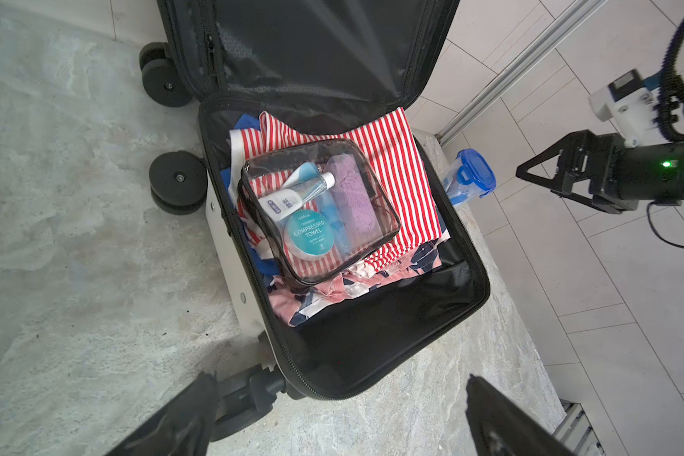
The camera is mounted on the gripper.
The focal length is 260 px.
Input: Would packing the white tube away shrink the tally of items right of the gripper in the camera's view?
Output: no
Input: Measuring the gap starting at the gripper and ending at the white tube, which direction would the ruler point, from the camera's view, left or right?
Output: left
